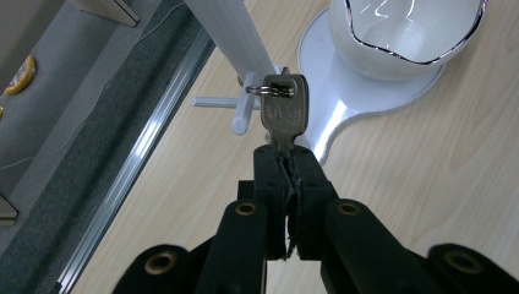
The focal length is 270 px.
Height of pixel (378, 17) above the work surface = 4 centimeters
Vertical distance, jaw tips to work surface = 21 centimeters
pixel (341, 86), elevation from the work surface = 2 centimeters
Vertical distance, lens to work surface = 32 centimeters
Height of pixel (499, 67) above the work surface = 0 centimeters
